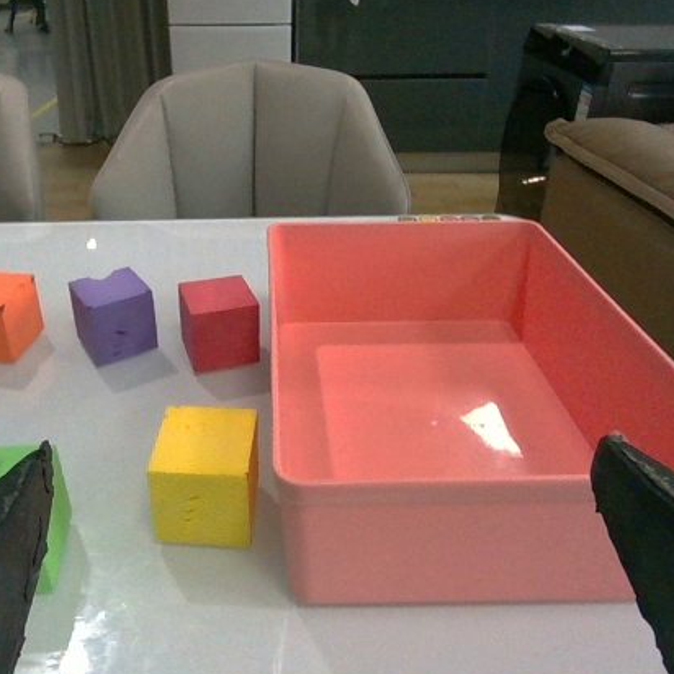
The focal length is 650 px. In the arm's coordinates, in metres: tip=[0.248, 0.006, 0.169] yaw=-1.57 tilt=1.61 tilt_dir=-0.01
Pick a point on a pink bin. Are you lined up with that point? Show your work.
Pink bin: at (455, 534)
Going straight down, the gripper lands: below the picture
Gap right in the picture ≈ 0.093 m
Gap up in the picture ≈ 0.161 m
Picture right, in the arm's axes = (cos(yaw), sin(yaw)) = (cos(-1.57), sin(-1.57)) = (0.001, -1.000)
Picture up, in the arm's axes = (-sin(yaw), cos(yaw)) = (1.000, 0.001)
Move = gap right * picture right + gap up * picture up = 0.093 * (0.001, -1.000) + 0.161 * (1.000, 0.001) = (0.161, -0.093) m
Target = tip + move = (0.248, 0.006) + (0.161, -0.093) = (0.409, -0.087) m
Length of the move = sqrt(0.161^2 + (-0.093)^2) = 0.186 m
Lined up (within 0.02 m)? 0.186 >= 0.02, so no
